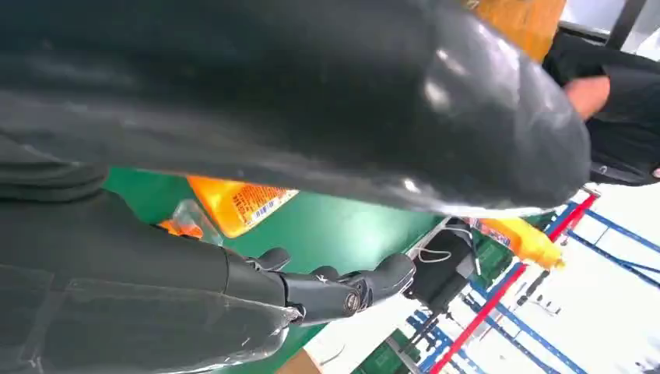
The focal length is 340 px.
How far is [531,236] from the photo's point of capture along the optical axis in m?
0.683

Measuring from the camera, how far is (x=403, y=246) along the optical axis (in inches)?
32.12

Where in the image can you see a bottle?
(234, 202)

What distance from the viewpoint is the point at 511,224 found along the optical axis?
70.1cm

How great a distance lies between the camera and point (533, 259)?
2.229 feet

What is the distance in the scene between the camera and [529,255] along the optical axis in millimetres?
678

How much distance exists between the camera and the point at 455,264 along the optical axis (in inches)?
34.93

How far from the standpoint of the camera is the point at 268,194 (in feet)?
1.121
